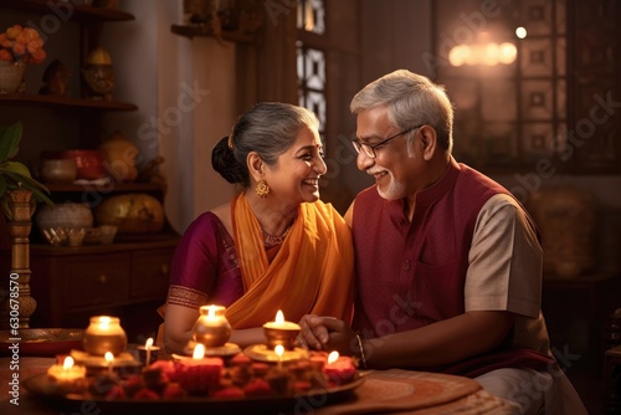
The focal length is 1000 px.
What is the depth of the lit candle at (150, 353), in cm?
200.2
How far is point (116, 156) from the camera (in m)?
4.504
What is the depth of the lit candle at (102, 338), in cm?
181.3
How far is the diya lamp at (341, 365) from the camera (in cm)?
188.0
